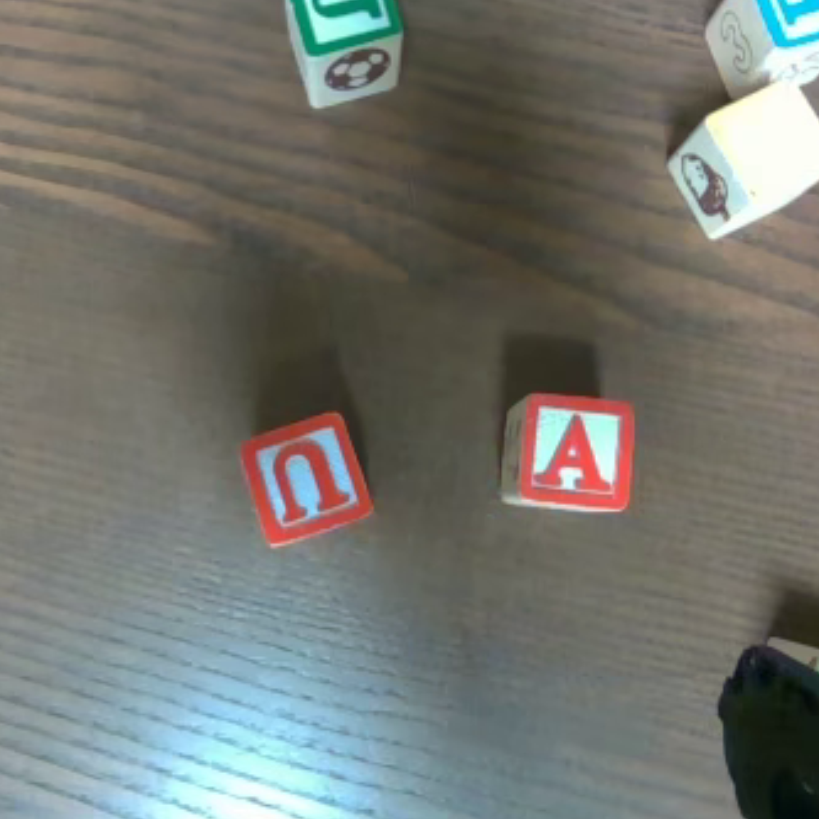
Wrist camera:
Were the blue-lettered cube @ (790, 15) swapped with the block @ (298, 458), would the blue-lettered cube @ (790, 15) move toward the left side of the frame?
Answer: yes
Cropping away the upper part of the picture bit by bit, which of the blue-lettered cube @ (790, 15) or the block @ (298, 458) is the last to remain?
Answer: the block
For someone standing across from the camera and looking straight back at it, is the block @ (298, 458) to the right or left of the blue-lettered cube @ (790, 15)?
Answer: right
